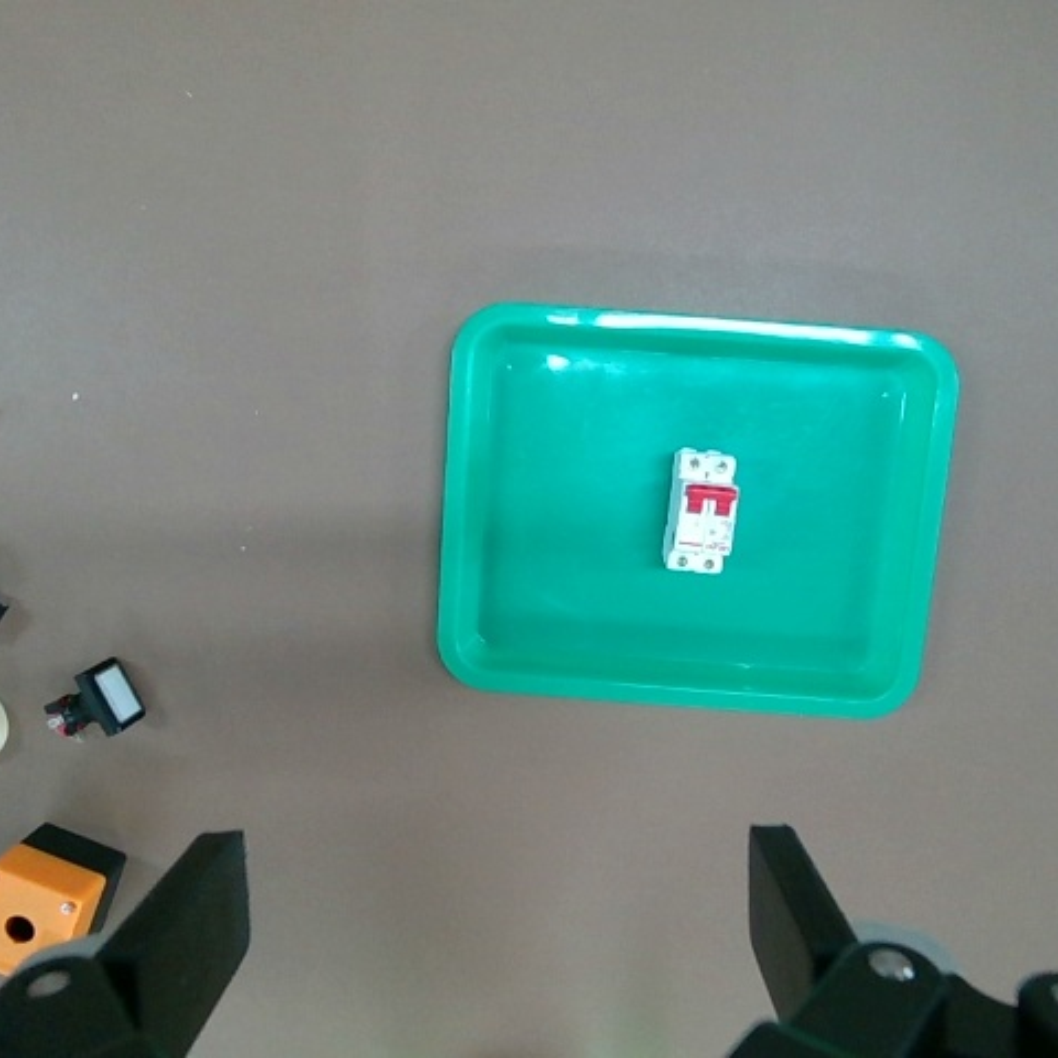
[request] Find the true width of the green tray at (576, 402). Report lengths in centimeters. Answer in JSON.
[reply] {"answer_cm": 33.3}
